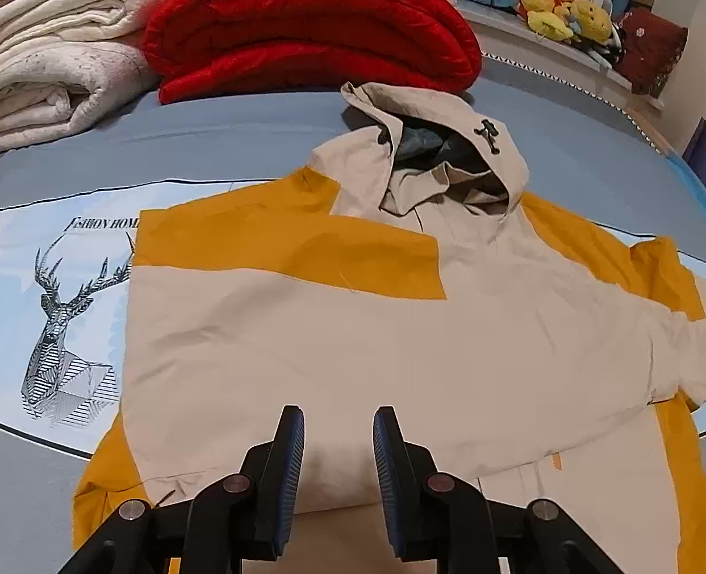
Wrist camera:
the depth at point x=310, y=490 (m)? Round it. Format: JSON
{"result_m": 0.19}
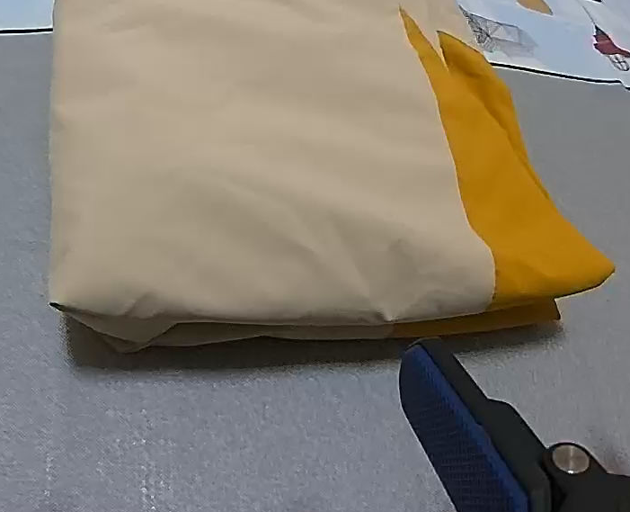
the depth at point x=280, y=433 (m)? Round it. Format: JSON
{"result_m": 0.26}
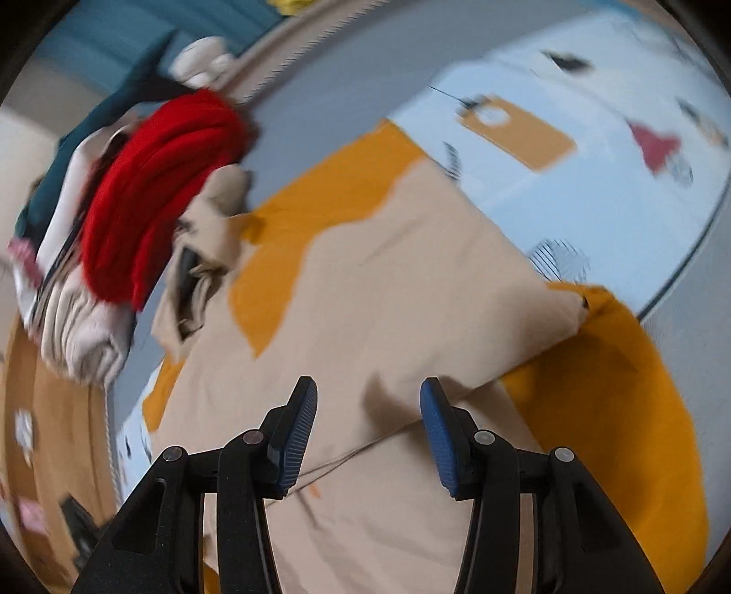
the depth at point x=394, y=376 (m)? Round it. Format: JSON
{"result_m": 0.16}
